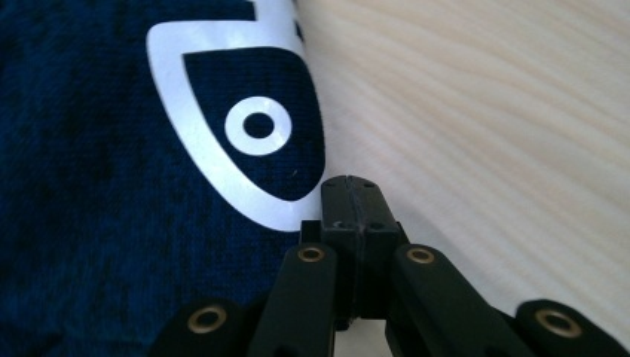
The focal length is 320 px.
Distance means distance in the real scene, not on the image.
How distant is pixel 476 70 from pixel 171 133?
12.9 cm

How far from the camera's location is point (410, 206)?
0.406 feet

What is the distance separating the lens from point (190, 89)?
0.425 feet

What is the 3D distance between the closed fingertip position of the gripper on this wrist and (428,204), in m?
0.037

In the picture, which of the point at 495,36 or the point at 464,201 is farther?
the point at 495,36

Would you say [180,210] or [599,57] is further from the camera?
[599,57]

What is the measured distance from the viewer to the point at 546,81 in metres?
0.134

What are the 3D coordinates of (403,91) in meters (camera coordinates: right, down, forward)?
(0.038, -0.037, 0.139)

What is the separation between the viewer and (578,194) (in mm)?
119

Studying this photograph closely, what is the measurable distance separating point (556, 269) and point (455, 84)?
3.17 inches

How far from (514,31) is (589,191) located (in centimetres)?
7.5

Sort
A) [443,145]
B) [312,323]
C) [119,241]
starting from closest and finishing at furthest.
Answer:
[312,323]
[119,241]
[443,145]

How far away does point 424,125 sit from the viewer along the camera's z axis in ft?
0.437

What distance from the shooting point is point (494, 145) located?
0.419 ft

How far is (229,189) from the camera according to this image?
11.4 cm

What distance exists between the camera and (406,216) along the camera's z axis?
123mm

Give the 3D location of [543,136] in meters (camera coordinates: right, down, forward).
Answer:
(0.091, -0.017, 0.127)

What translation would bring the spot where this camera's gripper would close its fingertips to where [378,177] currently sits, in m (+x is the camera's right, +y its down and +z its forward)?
(0.016, -0.007, 0.016)

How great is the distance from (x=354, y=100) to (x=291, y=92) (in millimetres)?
29

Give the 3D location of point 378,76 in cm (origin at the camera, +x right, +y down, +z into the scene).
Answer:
(2.8, -4.5, 14.2)

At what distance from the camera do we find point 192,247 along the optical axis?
0.104 meters

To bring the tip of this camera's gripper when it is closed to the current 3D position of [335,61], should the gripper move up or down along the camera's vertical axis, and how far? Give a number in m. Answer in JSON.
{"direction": "up", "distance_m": 0.060}

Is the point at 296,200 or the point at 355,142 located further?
the point at 355,142

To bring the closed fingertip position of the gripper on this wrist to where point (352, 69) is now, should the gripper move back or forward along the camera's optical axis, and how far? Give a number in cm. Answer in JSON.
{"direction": "forward", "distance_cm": 3.3}

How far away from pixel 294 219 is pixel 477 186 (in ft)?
0.234

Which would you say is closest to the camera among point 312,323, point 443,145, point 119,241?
point 312,323

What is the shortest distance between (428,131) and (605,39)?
0.288 ft
